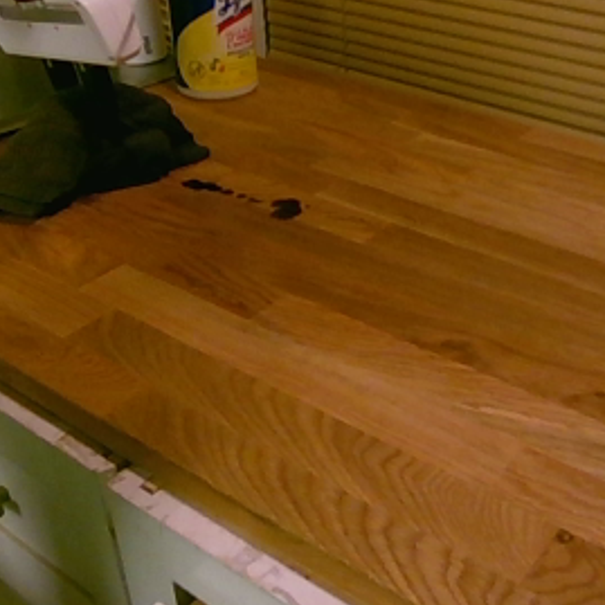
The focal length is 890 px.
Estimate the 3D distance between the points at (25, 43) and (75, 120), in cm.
8.9
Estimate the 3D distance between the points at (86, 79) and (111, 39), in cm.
8.2
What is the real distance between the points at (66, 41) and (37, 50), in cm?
6.1
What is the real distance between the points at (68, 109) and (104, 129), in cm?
5.6
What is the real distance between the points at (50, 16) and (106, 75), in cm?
7.3
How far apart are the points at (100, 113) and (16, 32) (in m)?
0.117
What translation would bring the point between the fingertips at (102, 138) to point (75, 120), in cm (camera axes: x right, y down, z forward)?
-2.7, -1.8, -0.5
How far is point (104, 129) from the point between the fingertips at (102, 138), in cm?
3.6
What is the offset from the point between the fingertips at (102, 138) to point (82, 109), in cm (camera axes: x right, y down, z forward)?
-2.1, -3.1, -0.2
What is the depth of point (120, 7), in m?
0.817
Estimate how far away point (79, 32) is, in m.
0.827
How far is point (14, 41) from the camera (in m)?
0.909
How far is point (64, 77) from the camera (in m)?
0.917
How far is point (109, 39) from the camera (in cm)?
81.2
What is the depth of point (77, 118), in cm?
93.9
